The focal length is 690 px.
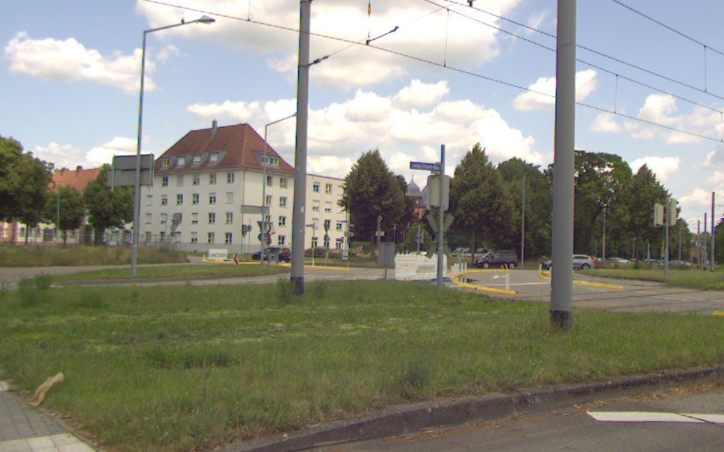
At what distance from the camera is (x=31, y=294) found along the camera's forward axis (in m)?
13.5

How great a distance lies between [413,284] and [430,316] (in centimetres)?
725

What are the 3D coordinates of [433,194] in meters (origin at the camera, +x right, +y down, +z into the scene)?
(2.05, -0.87, 19.52)

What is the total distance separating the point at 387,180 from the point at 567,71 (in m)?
63.8

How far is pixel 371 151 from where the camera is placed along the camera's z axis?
7491cm

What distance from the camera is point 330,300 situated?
49.8 feet

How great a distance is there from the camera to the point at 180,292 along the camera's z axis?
1642 cm

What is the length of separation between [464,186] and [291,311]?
192ft

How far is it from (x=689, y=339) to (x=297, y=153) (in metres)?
11.0

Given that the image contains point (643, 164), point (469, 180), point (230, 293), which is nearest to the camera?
point (230, 293)

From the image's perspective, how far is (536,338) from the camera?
835 centimetres

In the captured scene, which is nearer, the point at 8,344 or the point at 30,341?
the point at 8,344

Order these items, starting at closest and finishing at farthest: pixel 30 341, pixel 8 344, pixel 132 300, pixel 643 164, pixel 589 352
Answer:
pixel 589 352 → pixel 8 344 → pixel 30 341 → pixel 132 300 → pixel 643 164

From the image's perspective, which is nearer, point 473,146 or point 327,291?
point 327,291

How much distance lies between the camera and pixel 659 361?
7.09 m

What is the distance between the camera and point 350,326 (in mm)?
10957

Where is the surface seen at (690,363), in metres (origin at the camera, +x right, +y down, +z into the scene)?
(3.48, 1.40, 7.25)

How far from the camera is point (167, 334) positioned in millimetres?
9867

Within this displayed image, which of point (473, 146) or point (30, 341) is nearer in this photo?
point (30, 341)

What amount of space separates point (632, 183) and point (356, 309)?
7014 cm

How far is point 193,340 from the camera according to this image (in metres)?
9.20

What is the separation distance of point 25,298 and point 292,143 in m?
7.02

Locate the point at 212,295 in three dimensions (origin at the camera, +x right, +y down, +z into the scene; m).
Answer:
(-3.50, 1.56, 16.16)
